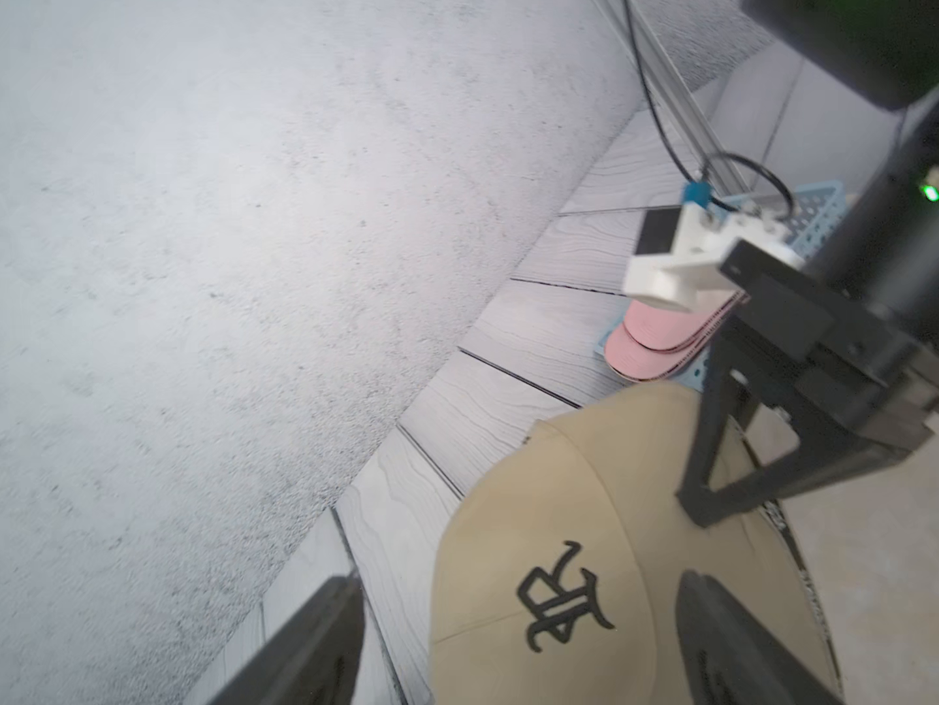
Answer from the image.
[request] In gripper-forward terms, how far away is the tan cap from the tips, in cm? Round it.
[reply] 5 centimetres.
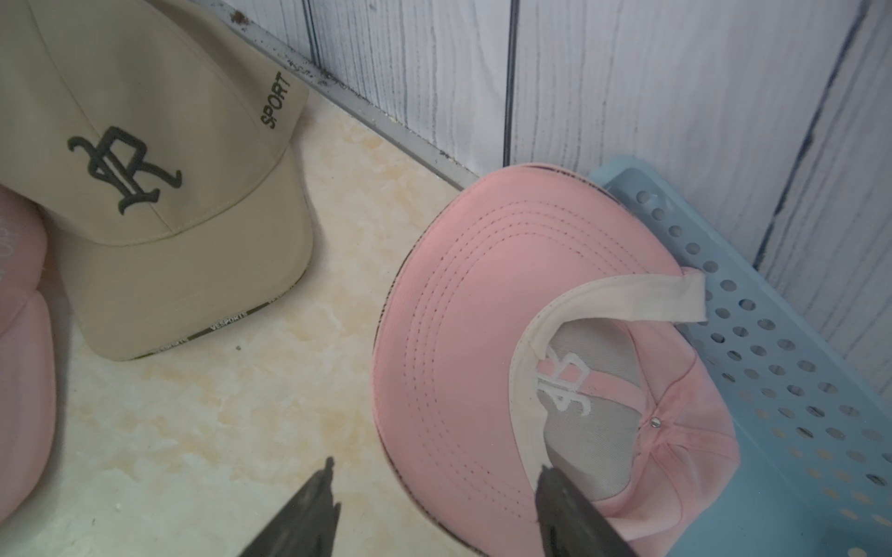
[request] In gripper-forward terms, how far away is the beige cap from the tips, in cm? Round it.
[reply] 15 centimetres.
